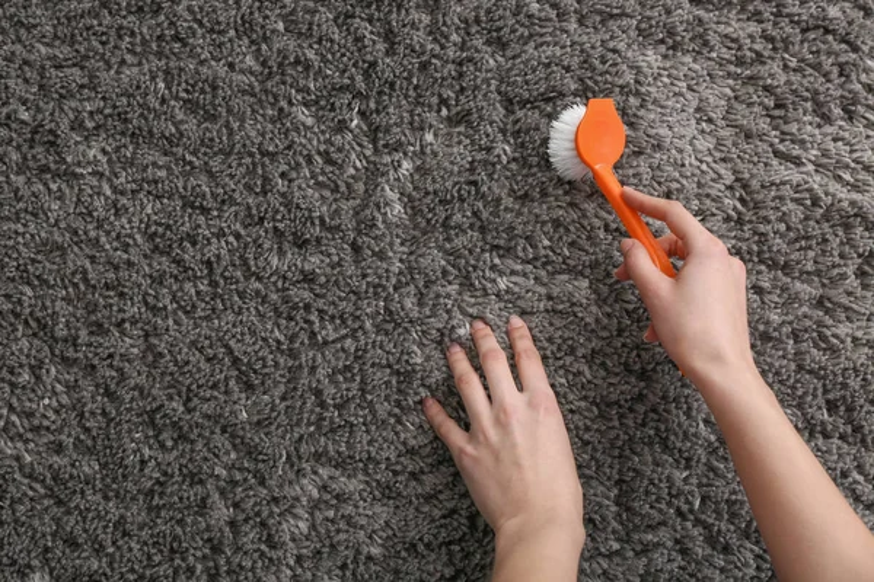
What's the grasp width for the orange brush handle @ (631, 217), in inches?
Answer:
0.6
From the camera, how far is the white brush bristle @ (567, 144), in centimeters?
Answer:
83.6
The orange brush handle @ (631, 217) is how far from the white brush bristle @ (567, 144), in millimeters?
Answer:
81
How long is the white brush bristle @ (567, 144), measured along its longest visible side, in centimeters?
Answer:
5.8
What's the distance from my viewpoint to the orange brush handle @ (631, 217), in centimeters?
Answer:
81.3
